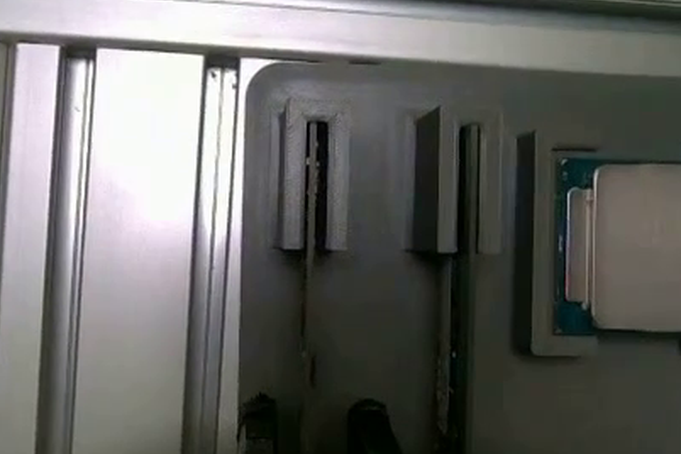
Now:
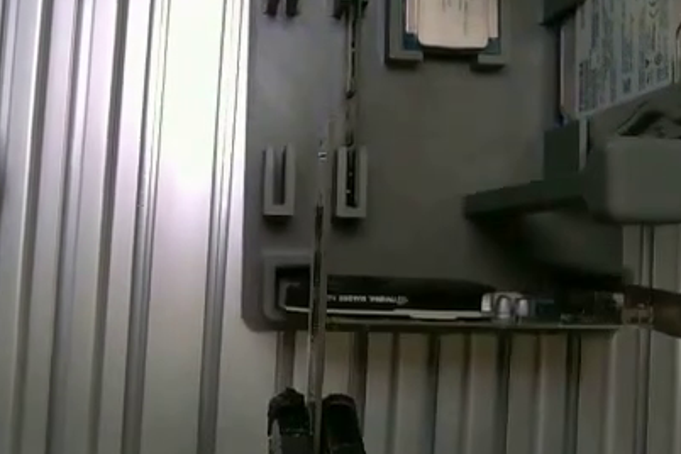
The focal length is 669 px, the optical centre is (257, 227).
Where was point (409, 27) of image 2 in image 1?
[570, 288]
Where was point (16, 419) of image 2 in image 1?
out of view
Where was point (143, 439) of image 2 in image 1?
out of view
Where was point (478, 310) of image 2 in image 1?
out of view
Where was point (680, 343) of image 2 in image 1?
out of view
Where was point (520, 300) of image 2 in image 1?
out of view
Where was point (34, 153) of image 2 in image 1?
out of view
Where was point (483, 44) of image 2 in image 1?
out of view
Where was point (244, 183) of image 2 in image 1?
out of view
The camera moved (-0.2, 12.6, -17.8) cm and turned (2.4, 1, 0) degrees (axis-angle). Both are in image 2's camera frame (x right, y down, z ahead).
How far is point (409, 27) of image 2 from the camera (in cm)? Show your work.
In image 1: (570, 288)
Lens distortion: small
Without the rotation = (570, 288) rotated by (-2.4, -1, 0) degrees = (557, 316)
Parallax in y = 316 - 27 = 289 px
Pixels from centre = 316 - 227 = 89 px
Depth = (focal length * move down - pixels from centre * move ahead) / parallax = (669 * 12.6 - 89 * (-17.8)) / 289 = (8429.4 - (-1584.2)) / 289 = 10013.6 / 289 = 34.6 cm
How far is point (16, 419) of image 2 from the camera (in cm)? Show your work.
In image 1: out of view, so can't triangulate
Depth: about 34.3 cm
